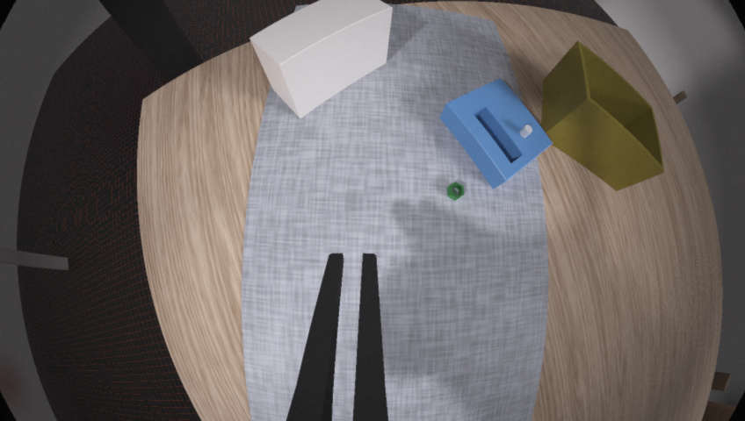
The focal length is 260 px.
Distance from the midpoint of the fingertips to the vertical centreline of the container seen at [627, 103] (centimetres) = 23.0
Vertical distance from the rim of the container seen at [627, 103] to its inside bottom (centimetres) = 5.6
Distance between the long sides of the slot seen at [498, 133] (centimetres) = 1.3
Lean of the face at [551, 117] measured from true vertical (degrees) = 0
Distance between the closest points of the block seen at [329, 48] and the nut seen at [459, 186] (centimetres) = 10.0
